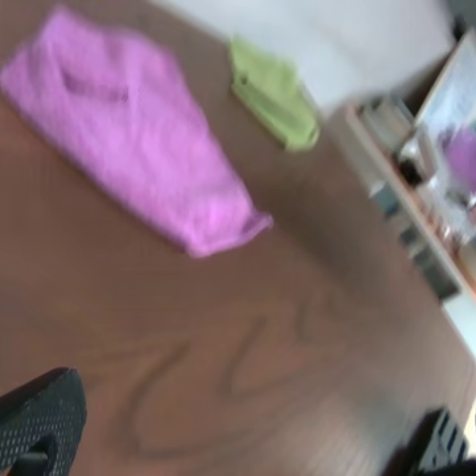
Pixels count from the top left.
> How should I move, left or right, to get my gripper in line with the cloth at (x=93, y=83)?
Left.
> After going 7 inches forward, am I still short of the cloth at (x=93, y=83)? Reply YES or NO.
YES.
